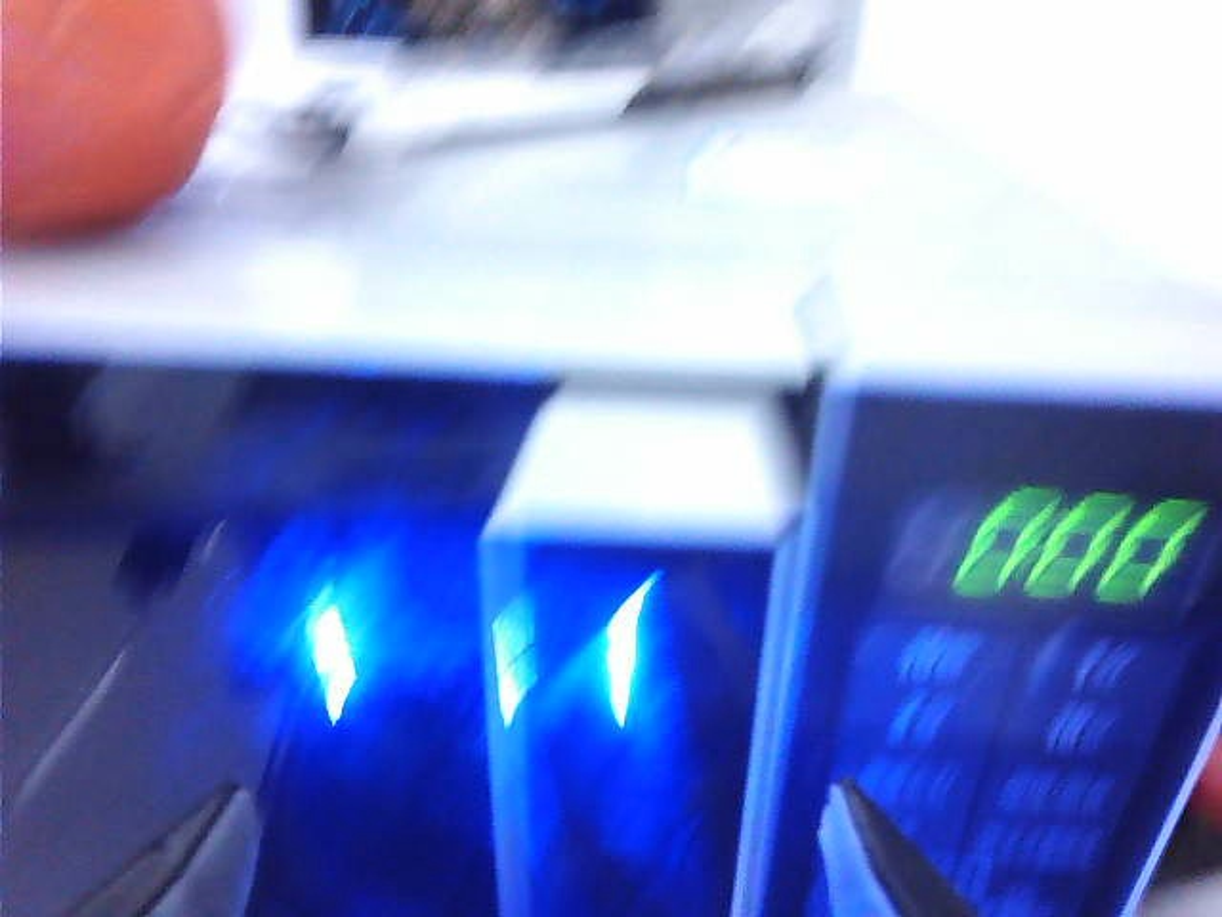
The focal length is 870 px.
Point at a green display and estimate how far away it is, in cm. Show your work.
Position in the image: (1041, 545)
Edges: (970, 540), (1184, 549)
Span in the image = √((1184 − 970)² + (549 − 540)²) = 214 px
Real span ≈ 3.1 cm
Distance = focal length × real span ÷ span in the image = 870 × 3.1 ÷ 214 = 12.6 cm
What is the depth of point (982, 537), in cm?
13.4
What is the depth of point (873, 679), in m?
0.149
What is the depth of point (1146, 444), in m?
0.124
